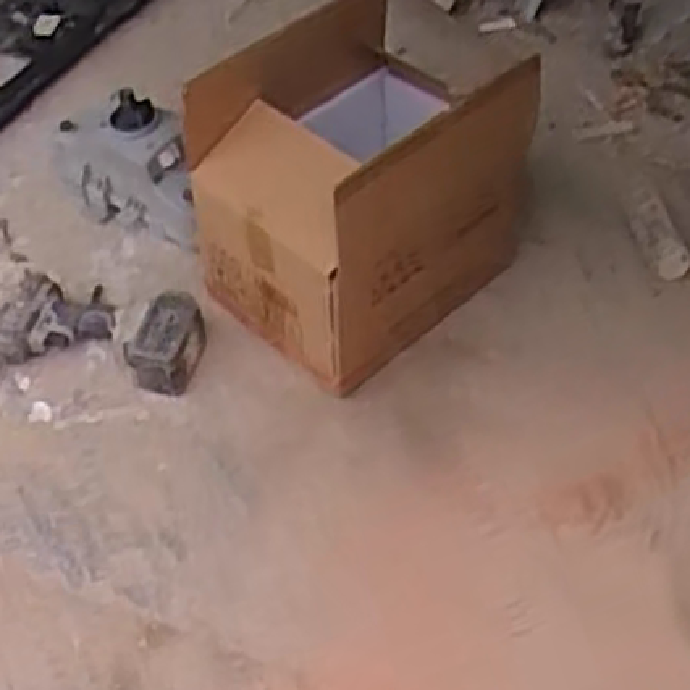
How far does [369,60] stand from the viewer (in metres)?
1.478

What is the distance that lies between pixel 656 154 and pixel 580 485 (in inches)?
24.16

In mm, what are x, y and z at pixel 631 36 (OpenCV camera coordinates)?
(460, -497, 1945)

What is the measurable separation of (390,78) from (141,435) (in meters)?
0.570

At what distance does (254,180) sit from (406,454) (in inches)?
15.31

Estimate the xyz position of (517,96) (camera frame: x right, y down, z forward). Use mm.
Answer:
(198, -285, 1380)

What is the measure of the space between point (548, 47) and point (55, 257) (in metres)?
0.916

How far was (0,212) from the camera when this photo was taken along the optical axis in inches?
68.64

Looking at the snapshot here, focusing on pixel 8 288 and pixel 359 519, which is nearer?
pixel 359 519

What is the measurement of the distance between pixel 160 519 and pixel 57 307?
0.329 meters

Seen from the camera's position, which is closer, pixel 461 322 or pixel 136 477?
pixel 136 477

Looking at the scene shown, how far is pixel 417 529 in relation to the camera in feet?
4.544

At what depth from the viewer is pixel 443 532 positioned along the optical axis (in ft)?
4.540

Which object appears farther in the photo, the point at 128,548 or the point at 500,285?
the point at 500,285

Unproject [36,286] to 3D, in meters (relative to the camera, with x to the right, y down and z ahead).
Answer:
(-0.400, -0.075, 1.545)

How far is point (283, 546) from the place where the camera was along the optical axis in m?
1.374

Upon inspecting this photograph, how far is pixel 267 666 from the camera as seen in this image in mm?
1305

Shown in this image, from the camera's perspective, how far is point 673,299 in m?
1.619

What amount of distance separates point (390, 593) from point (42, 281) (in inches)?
23.86

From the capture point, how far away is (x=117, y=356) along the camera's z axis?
1.526 metres

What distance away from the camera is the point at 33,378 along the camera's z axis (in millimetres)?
1524
